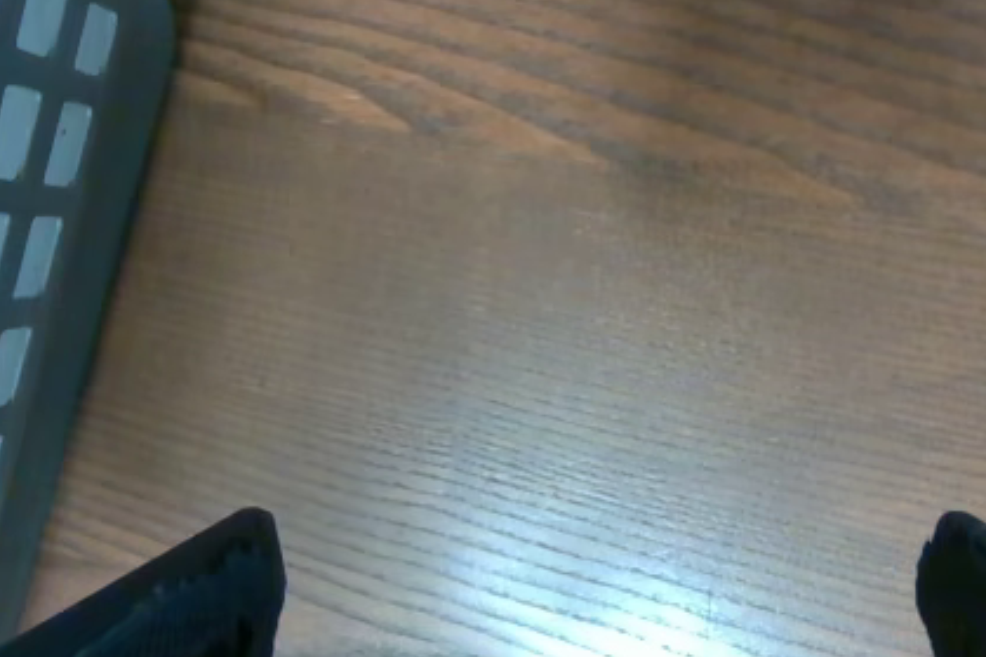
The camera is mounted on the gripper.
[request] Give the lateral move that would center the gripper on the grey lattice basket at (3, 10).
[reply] Left 15.6 centimeters.
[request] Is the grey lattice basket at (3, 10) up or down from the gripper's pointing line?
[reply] Up.
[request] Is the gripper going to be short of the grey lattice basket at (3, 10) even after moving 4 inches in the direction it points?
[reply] Yes.
